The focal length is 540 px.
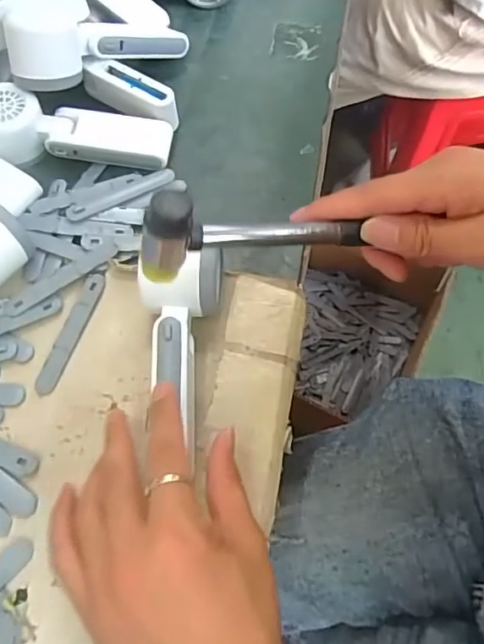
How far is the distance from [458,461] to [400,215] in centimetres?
23.9

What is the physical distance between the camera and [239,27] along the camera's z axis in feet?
1.71

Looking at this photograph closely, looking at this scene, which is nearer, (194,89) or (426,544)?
(426,544)

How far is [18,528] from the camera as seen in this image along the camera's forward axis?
352mm

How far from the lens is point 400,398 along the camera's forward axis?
0.47m

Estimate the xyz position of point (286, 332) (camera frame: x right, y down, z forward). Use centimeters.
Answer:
(3.1, 0.6, 39.5)

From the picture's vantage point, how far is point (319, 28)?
0.51m

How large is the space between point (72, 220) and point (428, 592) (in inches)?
15.57

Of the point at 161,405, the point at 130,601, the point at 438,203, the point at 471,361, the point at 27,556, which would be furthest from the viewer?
the point at 471,361

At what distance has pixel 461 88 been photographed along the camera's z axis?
789 mm

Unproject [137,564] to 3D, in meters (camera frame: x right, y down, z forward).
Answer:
(-0.047, 0.107, 0.254)

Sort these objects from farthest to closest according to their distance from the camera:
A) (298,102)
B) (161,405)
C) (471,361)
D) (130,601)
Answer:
(471,361) → (298,102) → (161,405) → (130,601)

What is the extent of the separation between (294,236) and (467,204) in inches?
3.51

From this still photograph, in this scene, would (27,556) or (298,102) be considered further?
(298,102)

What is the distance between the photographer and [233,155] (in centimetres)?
45.7

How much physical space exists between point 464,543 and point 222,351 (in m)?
0.23

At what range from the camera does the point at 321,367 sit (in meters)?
1.07

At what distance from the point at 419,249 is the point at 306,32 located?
32.9 centimetres

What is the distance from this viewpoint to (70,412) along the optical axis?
377 millimetres

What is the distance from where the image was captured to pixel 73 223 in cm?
42.6

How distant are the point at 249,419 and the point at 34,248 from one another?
21.5 cm

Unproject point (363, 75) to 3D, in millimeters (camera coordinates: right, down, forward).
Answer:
(195, -398, 839)

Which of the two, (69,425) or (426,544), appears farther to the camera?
(426,544)
